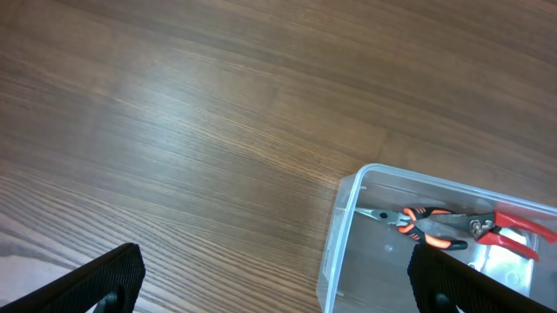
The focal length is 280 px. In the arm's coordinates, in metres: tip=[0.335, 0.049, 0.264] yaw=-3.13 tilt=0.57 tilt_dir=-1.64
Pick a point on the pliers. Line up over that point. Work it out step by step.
Pliers: pixel (482, 225)
Spot straight below the gripper: (267, 206)
Gap right in the image ≈ 0.276 m
Gap up in the image ≈ -0.021 m
Image right, in the arm's axes = (cos(yaw), sin(yaw)) = (cos(-3.13), sin(-3.13)) = (-1.000, -0.012)
Image up, in the arm's axes = (-sin(yaw), cos(yaw)) = (0.012, -1.000)
Move = gap right · image right + gap up · image up = 0.276 · (-1.000, -0.012) + (-0.021) · (0.012, -1.000) = (-0.276, 0.018) m
Target = tip + move = (0.335, 0.049) + (-0.276, 0.018) = (0.059, 0.067) m
Distance to move = √((-0.276)² + 0.018²) = 0.277 m
Lined up before the move (within 0.02 m)? 0.277 ≥ 0.02, so no
